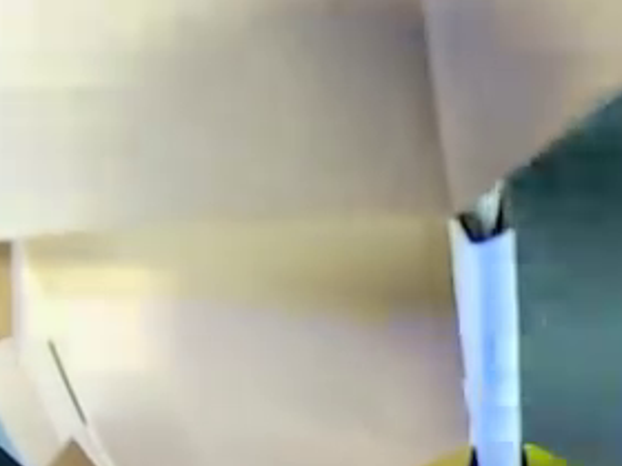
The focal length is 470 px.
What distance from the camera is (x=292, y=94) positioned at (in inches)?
3.93

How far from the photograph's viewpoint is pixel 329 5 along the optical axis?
91 mm

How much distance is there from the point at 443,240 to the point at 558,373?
0.04 metres

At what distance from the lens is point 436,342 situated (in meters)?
0.10

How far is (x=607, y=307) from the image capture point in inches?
3.24

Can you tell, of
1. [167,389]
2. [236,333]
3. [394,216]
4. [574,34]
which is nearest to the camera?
[574,34]

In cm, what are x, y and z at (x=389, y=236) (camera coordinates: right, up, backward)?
(1.7, -0.1, -10.1)

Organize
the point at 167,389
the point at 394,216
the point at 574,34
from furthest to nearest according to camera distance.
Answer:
the point at 167,389, the point at 394,216, the point at 574,34

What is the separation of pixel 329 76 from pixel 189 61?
0.131ft

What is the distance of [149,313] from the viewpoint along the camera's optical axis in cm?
14.5

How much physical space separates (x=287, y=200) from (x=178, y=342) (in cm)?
6.5

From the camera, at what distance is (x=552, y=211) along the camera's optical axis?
3.29 inches

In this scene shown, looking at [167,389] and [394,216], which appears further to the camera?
[167,389]

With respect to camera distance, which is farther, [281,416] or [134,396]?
[134,396]

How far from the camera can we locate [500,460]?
71mm

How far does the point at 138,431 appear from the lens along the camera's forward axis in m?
0.17

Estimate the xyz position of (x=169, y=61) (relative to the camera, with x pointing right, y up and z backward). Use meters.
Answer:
(-0.040, 0.043, -0.113)

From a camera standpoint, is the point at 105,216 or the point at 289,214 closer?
the point at 289,214

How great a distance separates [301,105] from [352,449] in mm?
92

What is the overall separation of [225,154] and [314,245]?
3.1cm

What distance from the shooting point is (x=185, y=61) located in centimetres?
11.1

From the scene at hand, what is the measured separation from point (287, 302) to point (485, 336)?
61 millimetres

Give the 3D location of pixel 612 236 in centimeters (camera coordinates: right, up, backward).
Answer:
(5.9, 0.0, -7.9)
